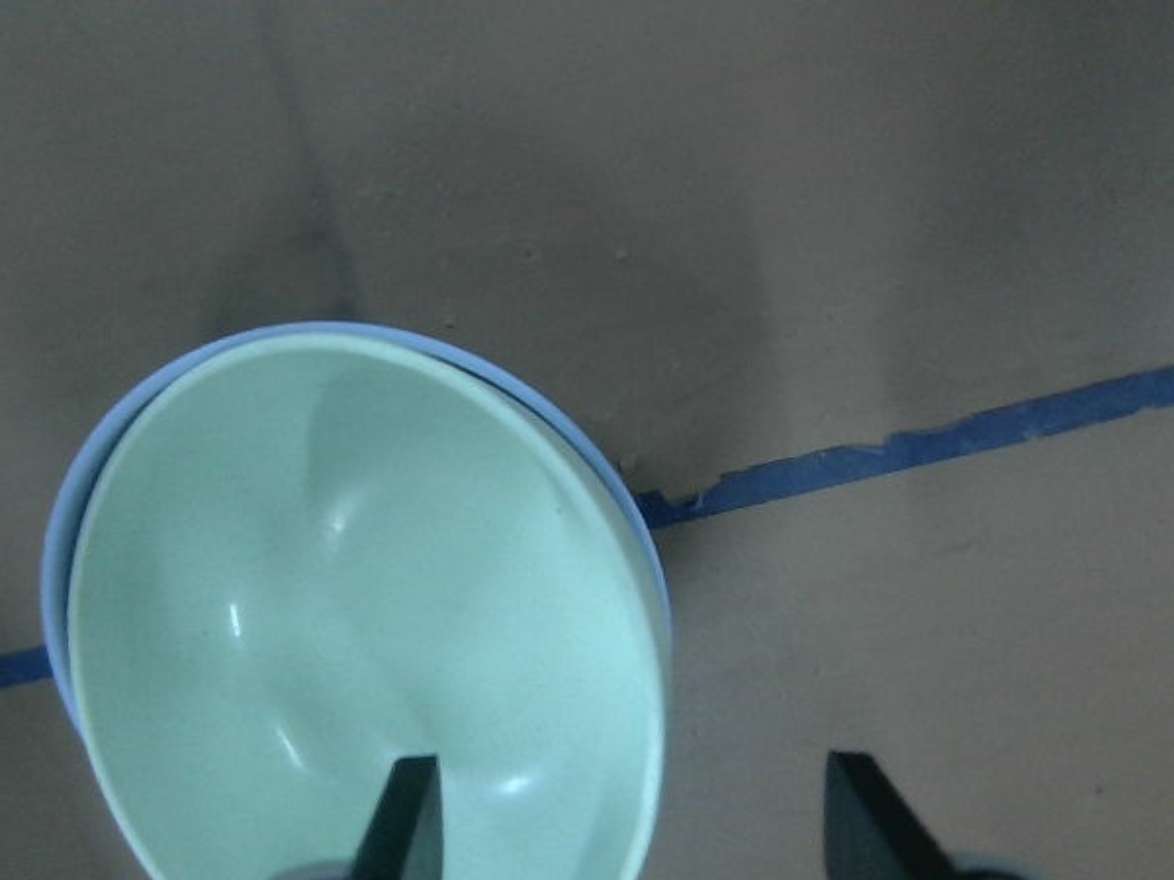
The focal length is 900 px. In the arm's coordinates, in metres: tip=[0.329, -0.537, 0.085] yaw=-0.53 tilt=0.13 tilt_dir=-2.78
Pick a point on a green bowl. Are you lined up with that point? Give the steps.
Green bowl: pixel (349, 566)
Spot straight below the gripper: (635, 626)
Error right in the image ~ -0.072 m
Error up in the image ~ 0.022 m
Image right, in the arm's axes = (cos(yaw), sin(yaw)) = (cos(-0.53), sin(-0.53)) = (0.863, -0.506)
Image up, in the arm's axes = (-sin(yaw), cos(yaw)) = (0.506, 0.863)
Move = error right * image right + error up * image up = -0.072 * (0.863, -0.506) + 0.022 * (0.506, 0.863) = (-0.051, 0.055) m
Goal = tip + move = (0.329, -0.537) + (-0.051, 0.055) = (0.278, -0.482) m
Length of the move = sqrt((-0.051)**2 + 0.055**2) = 0.075 m
Lined up (within 0.02 m)? 0.075 >= 0.02, so no
